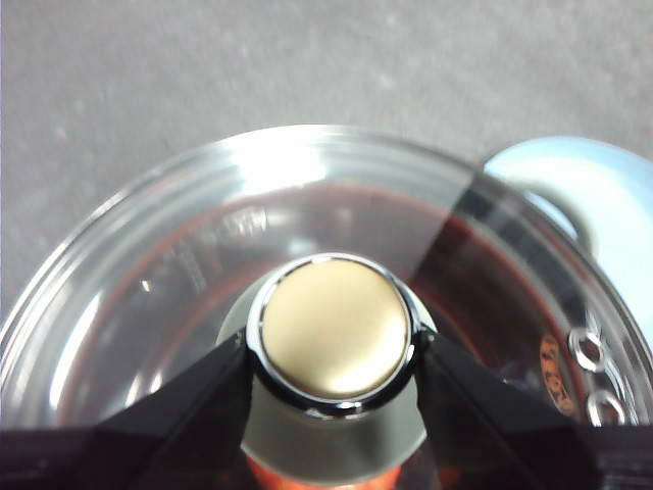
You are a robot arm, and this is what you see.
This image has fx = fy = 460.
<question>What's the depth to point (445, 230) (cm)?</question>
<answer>23.7 centimetres</answer>
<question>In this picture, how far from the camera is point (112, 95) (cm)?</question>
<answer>42.4 centimetres</answer>
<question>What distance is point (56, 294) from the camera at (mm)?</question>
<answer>189 millimetres</answer>
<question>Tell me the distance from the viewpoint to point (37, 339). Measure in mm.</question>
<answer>184 millimetres</answer>
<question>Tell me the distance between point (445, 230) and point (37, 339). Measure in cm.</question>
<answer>18.8 centimetres</answer>
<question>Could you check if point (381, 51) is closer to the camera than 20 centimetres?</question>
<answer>No</answer>
